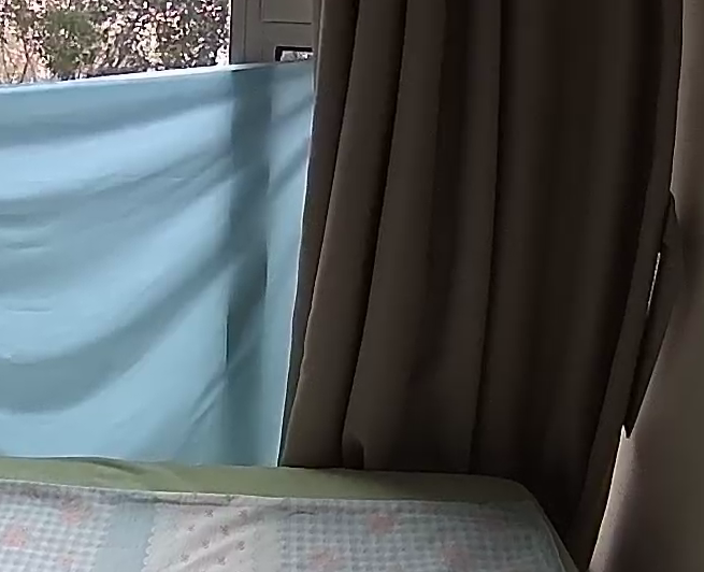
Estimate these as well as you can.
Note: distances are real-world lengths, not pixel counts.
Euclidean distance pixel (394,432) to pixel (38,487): 577 mm
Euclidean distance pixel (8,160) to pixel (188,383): 541 mm
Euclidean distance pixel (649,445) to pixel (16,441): 1192 mm
